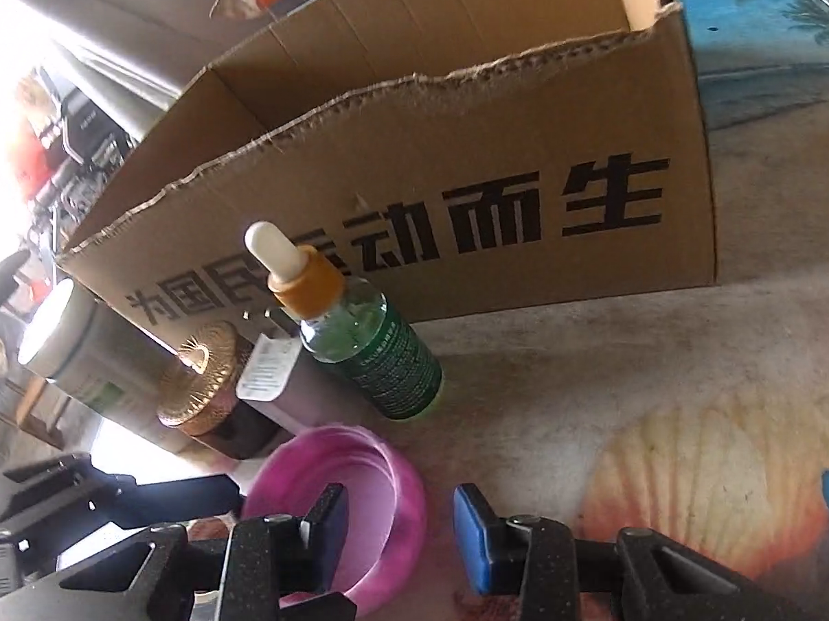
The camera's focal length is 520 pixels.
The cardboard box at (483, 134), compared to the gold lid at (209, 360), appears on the right side in the image.
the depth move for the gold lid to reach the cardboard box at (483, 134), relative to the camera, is closer
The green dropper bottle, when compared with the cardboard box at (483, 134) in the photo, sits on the left.
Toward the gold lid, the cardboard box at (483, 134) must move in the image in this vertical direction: down.
